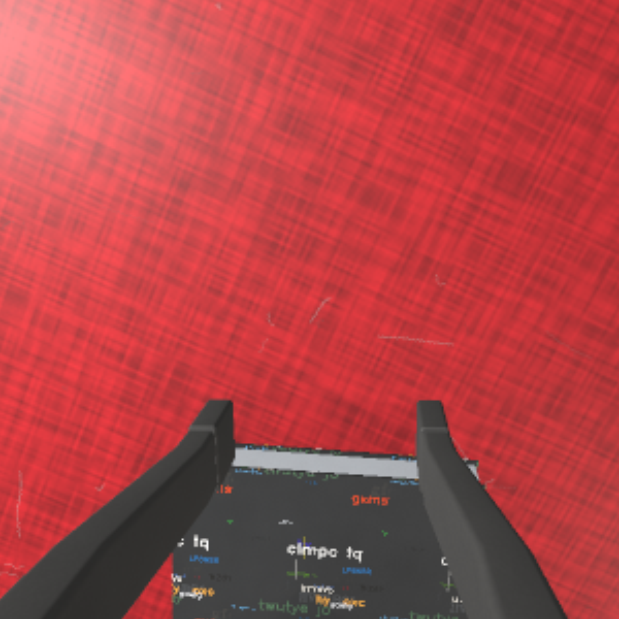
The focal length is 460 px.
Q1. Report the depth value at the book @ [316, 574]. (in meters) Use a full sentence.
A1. Relative to the camera, the book @ [316, 574] sits at a depth of 0.223m.

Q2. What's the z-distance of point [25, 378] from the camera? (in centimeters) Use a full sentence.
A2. In this image, the depth of point [25, 378] is roughly 23.0cm.

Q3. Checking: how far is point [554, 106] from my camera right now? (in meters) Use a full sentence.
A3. The range from the camera to point [554, 106] is 0.153m.

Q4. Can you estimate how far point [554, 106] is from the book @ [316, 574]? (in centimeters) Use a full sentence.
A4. Measured in 3D, the distance from the book @ [316, 574] to point [554, 106] is 21.7cm.

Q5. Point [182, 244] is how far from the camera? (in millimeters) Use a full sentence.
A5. Point [182, 244] has a depth from the camera of 197mm.

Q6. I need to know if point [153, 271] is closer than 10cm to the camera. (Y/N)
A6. N

